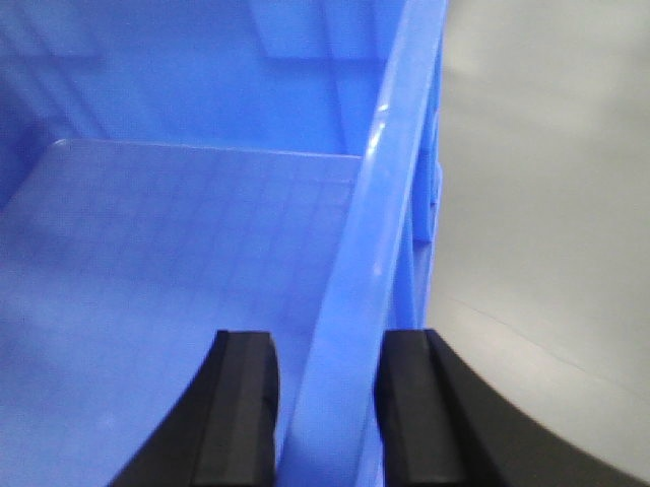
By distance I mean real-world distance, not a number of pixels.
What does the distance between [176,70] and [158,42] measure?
2.0 cm

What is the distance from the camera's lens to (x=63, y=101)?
388 millimetres

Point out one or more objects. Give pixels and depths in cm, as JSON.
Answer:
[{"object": "blue bin", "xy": [152, 233], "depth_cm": 33.9}]

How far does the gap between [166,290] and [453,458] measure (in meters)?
0.265

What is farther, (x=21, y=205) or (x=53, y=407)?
(x=21, y=205)

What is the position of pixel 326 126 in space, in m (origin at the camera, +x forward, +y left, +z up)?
(0.315, -0.003, 0.062)

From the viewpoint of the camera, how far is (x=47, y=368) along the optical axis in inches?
11.79

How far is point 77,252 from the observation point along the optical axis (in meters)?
0.360

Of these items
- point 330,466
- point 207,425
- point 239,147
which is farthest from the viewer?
point 239,147

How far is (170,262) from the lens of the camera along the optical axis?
12.77 inches

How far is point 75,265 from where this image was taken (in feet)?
1.156

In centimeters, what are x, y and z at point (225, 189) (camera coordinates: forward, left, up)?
(34.6, 6.6, 2.5)

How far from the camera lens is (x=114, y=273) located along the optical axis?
329mm

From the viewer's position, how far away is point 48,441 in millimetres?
277

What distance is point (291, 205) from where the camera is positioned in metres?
0.346

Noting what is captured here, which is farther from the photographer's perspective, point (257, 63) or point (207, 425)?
point (257, 63)

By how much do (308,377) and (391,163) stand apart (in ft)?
0.184

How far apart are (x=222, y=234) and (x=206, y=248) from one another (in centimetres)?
1.3
